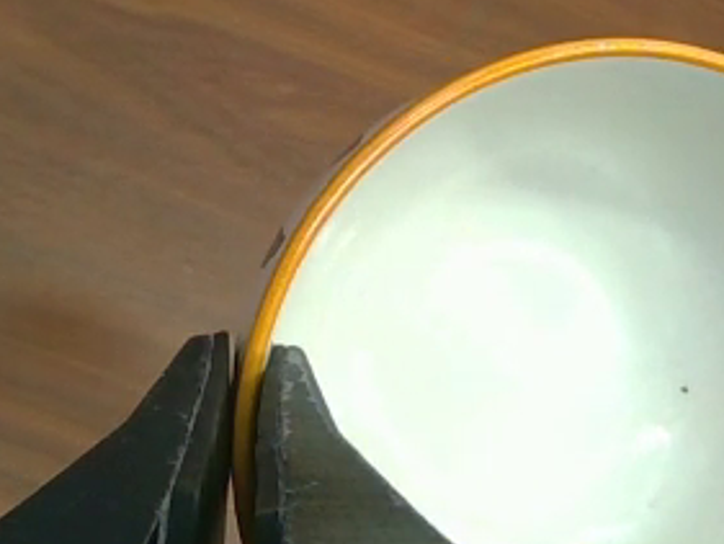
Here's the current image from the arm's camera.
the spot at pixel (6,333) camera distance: 13 inches
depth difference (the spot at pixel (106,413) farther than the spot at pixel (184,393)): 9 inches
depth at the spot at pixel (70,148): 13 inches
